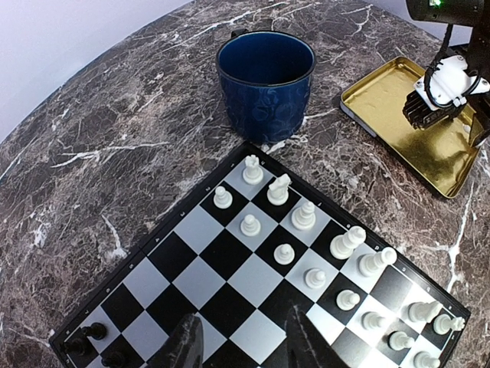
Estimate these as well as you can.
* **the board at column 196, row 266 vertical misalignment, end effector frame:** 2.2 inches down
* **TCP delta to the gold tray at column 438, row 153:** 9.1 inches right / 0.8 inches up / 7.0 inches forward
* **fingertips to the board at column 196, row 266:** 4.6 inches
